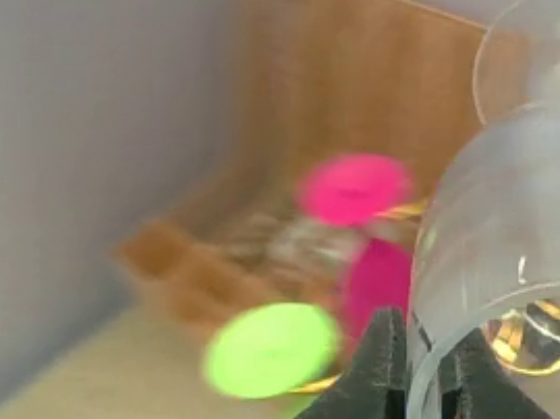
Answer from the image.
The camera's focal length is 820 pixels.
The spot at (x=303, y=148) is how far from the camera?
about 0.928 meters

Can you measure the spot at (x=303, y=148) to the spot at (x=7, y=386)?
about 0.409 meters

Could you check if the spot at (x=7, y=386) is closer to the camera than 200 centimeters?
yes

